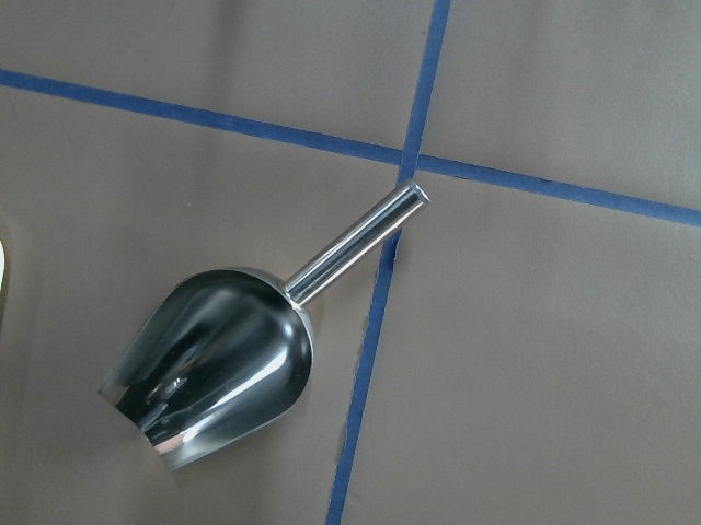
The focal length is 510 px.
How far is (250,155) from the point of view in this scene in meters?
0.326

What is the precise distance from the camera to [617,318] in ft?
1.087

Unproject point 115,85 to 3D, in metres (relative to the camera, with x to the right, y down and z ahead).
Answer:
(-0.151, -0.112, 0.324)

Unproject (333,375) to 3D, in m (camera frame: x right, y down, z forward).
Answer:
(-0.012, 0.076, 0.335)

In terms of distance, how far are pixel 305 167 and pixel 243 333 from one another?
0.112 meters

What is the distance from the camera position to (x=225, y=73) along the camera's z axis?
1.059 feet

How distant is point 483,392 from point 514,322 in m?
0.051

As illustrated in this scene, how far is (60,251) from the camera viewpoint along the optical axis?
33.1 centimetres

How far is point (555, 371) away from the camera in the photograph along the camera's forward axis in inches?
13.13

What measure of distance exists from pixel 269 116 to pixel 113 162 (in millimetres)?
106

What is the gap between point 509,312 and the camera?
0.331m

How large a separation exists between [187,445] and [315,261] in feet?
0.482

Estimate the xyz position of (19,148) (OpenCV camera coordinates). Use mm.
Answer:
(-215, -73, 326)

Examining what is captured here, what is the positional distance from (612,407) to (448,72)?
244 millimetres

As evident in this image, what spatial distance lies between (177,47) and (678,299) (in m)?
0.362

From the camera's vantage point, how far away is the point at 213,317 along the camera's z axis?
0.301 metres

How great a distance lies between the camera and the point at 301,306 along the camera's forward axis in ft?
0.955

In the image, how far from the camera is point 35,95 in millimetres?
324
